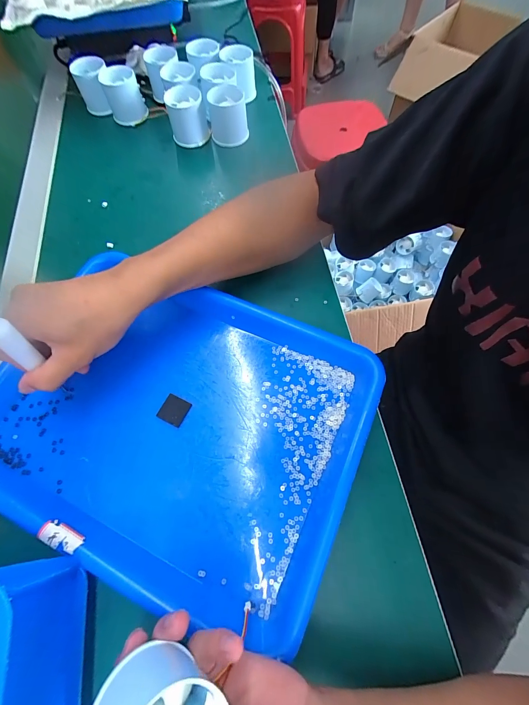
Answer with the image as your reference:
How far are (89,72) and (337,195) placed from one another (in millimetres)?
458

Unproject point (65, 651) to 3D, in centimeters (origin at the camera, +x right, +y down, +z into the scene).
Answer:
(-14.4, 21.7, 21.0)

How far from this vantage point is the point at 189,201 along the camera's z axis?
0.39m

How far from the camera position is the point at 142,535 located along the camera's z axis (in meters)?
0.24

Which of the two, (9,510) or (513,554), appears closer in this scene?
(9,510)

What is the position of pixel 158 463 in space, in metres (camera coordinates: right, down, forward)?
(-0.095, 0.100, 0.262)

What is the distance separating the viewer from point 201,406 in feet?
0.92

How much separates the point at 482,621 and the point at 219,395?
0.43m

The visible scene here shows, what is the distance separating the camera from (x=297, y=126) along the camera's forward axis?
2.729 feet

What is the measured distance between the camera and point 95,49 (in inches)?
19.16

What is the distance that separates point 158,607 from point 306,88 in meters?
2.10

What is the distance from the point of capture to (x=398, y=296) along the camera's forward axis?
83.1 cm

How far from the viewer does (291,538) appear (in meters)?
0.24

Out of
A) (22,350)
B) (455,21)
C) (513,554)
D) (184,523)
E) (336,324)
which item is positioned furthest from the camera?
(455,21)

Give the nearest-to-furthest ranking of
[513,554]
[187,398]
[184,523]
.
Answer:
[184,523] → [187,398] → [513,554]

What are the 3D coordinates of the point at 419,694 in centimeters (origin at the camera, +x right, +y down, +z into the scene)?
(9.6, 21.2, 18.0)

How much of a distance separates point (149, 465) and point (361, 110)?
102.2cm

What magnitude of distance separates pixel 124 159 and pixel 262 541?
52.4 centimetres

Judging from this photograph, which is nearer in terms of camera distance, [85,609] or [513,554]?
[85,609]

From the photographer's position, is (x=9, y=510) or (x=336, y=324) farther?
(x=336, y=324)

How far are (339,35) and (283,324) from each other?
87.11 inches

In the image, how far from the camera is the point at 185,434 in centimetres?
27.0

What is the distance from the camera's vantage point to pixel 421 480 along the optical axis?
38.2 cm
